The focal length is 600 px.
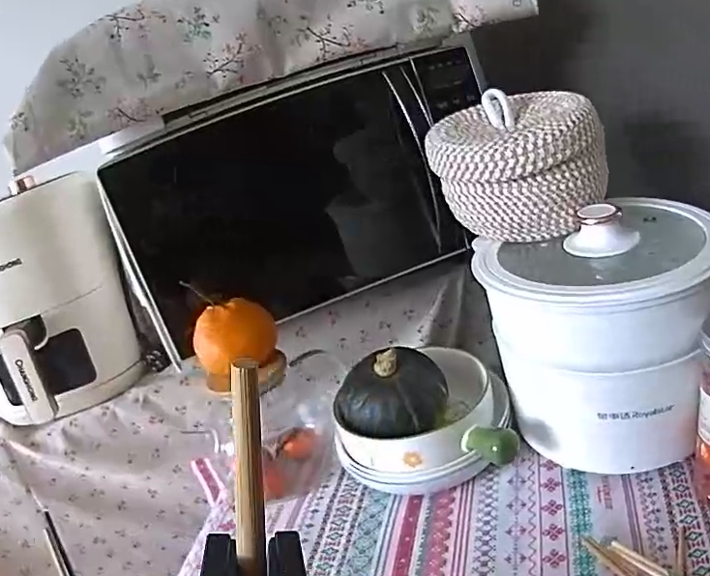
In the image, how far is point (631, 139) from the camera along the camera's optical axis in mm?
708

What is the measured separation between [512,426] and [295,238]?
1.018ft

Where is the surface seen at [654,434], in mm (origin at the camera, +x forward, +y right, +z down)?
(430, 246, 105)

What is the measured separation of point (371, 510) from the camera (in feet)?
1.696

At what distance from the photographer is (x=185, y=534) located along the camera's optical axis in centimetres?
74.9

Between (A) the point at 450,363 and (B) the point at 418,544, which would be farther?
(A) the point at 450,363

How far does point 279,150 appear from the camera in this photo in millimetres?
635

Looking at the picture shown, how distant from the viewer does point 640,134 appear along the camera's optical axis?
68.5 centimetres

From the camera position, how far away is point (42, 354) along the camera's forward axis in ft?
2.121

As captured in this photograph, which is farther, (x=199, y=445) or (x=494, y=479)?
(x=199, y=445)

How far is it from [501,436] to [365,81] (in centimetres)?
40.5

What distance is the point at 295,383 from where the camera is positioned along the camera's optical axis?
22.85 inches

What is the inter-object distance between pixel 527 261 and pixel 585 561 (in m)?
0.245

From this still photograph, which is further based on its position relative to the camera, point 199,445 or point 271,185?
point 199,445

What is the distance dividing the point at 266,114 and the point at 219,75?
69 mm

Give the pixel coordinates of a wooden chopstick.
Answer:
[250,493]

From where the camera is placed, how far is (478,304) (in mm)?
788

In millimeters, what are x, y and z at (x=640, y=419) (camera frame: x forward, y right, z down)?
(426, 229, 93)
